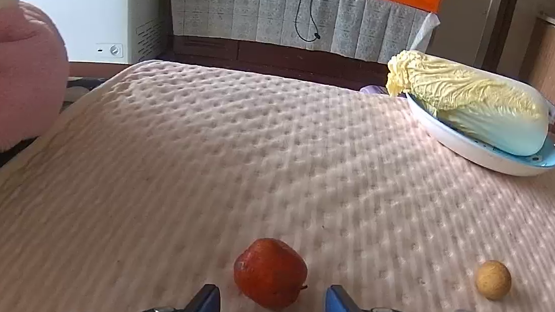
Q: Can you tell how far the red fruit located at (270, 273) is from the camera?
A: Roughly 6.5 in from the viewpoint.
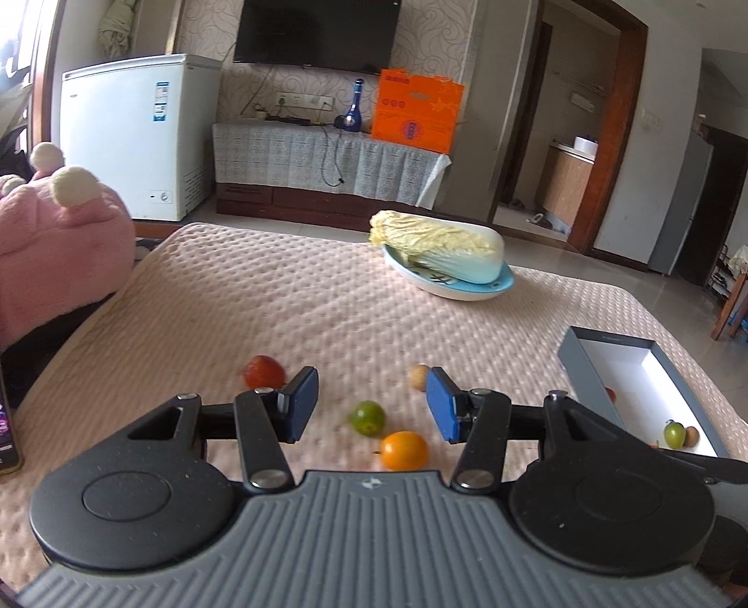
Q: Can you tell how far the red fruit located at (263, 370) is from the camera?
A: Roughly 10.2 in from the viewpoint.
